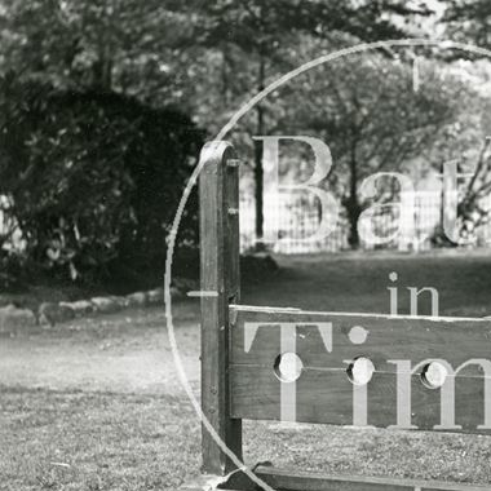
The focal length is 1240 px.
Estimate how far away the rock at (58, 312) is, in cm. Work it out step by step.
Opposite edges: (38, 315), (76, 313)
Physical size ≈ 37.0 cm
Size in the image = √((76 - 38)² + (315 - 313)²) = 38 px
Depth = focal length · physical size / size in the image = 1240 · 37.0 / 38 = 1207.4 cm
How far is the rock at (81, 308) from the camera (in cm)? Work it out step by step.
Opposite edges: (69, 308), (93, 304)
Physical size ≈ 24.8 cm
Size in the image = √((93 - 69)² + (308 - 304)²) = 24 px
Depth = focal length · physical size / size in the image = 1240 · 24.8 / 24 = 1281.3 cm
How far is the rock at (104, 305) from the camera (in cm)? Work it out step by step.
Opposite edges: (94, 306), (119, 304)
Physical size ≈ 26.3 cm
Size in the image = √((119 - 94)² + (306 - 304)²) = 25 px
Depth = focal length · physical size / size in the image = 1240 · 26.3 / 25 = 1304.5 cm
